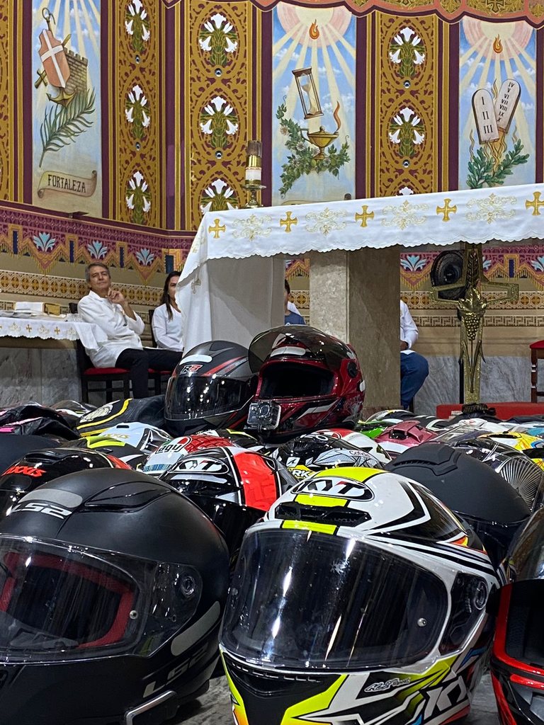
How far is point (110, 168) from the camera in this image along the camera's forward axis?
10.1 meters

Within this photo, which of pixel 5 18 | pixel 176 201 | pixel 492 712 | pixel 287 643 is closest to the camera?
pixel 287 643

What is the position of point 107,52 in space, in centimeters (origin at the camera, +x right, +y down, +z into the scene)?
(-168, -316, 1013)

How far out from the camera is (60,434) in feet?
12.9

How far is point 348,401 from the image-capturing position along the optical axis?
4.63 metres

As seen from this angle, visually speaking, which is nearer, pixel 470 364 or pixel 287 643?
pixel 287 643

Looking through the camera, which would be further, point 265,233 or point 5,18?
point 5,18

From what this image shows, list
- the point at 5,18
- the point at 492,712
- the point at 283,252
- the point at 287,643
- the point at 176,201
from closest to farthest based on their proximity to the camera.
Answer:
the point at 287,643
the point at 492,712
the point at 283,252
the point at 5,18
the point at 176,201

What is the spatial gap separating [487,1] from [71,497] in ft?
34.4

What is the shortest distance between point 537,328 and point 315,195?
283 centimetres

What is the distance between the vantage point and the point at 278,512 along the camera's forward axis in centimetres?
204

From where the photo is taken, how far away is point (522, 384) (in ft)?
35.7

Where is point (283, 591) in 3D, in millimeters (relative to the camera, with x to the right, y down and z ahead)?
(23, 441, 1919)

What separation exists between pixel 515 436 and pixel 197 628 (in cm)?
194

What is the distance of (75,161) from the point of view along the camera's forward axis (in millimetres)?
9773

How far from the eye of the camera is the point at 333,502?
2010 mm

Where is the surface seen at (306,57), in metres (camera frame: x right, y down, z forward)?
(0.38, -3.38, 11.03)

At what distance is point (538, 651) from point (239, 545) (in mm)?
915

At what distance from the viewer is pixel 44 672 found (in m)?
2.01

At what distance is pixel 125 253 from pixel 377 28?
3797 mm

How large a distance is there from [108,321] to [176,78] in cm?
319

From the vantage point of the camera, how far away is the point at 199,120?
10898mm

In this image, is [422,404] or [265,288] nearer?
[265,288]
